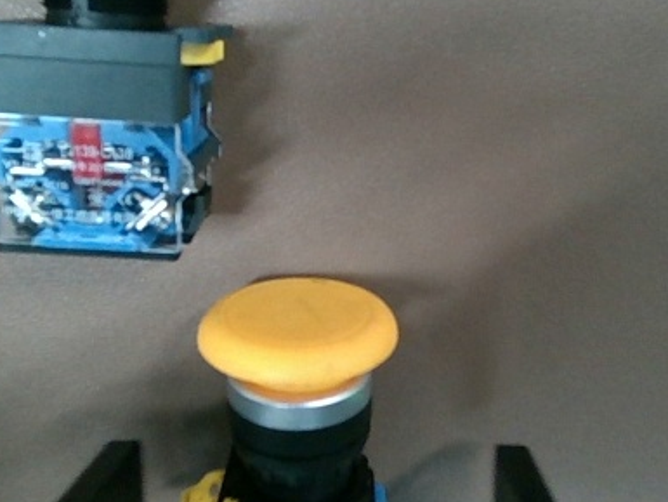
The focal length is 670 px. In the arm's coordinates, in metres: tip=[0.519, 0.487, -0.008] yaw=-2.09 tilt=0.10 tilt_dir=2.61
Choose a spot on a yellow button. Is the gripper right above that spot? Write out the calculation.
Yellow button: at (295, 443)
Spot straight below the gripper: (324, 464)
Offset right in the picture ≈ -0.002 m
Offset up in the picture ≈ 0.026 m
Picture right, in the arm's axes = (cos(yaw), sin(yaw)) = (cos(-2.09), sin(-2.09)) = (-0.496, -0.868)
Picture up, in the arm's axes = (-sin(yaw), cos(yaw)) = (0.868, -0.496)
Move = offset right × picture right + offset up × picture up = -0.002 × (-0.496, -0.868) + 0.026 × (0.868, -0.496) = (0.024, -0.011) m
Target = tip + move = (0.519, 0.487) + (0.024, -0.011) = (0.543, 0.476) m
Length of the move = √(0.024² + (-0.011)²) = 0.026 m
Lined up (within 0.02 m)? 0.026 ≥ 0.02, so no
